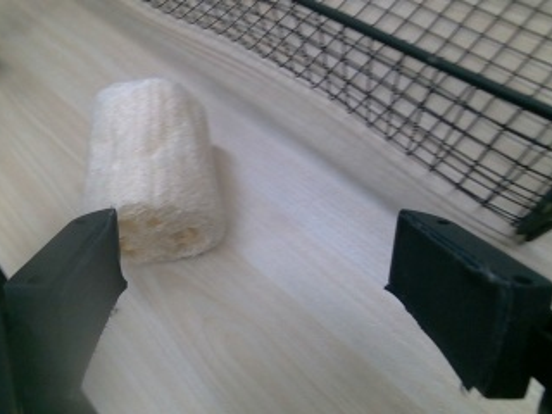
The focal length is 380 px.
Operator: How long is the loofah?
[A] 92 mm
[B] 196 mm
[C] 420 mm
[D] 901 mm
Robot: [A] 92 mm
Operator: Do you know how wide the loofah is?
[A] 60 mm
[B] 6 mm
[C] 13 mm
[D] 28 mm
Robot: [A] 60 mm
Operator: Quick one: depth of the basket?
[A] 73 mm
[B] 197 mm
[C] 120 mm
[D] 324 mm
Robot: [B] 197 mm
